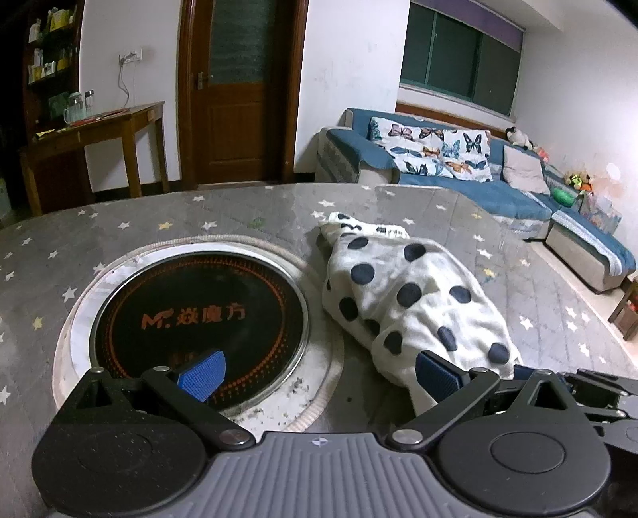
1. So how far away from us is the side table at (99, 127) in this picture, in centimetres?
97.9 cm
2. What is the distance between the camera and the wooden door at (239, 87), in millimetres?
1855 mm
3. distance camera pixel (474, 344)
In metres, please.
0.197 m
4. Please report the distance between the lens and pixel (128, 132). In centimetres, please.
106.2 cm
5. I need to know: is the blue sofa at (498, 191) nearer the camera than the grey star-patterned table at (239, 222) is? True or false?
false
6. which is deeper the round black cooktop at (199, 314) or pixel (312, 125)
pixel (312, 125)
